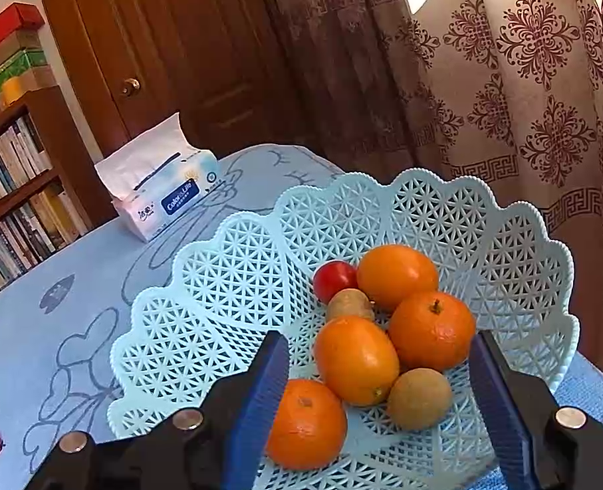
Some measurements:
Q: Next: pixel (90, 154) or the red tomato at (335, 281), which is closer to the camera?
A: Depth-wise, of pixel (90, 154) and the red tomato at (335, 281), the nearer is the red tomato at (335, 281).
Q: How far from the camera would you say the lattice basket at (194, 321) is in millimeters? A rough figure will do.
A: Seen from the camera, the lattice basket at (194, 321) lies at a depth of 230 mm.
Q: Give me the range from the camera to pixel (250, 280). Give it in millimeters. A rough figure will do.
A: The image puts pixel (250, 280) at a depth of 258 mm.
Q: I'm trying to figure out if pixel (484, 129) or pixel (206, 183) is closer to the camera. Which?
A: Looking at pixel (484, 129) and pixel (206, 183), what sits nearer the lens is pixel (206, 183).
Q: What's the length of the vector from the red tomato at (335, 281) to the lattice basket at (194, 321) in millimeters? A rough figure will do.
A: The segment joining the red tomato at (335, 281) and the lattice basket at (194, 321) has a length of 85 mm.
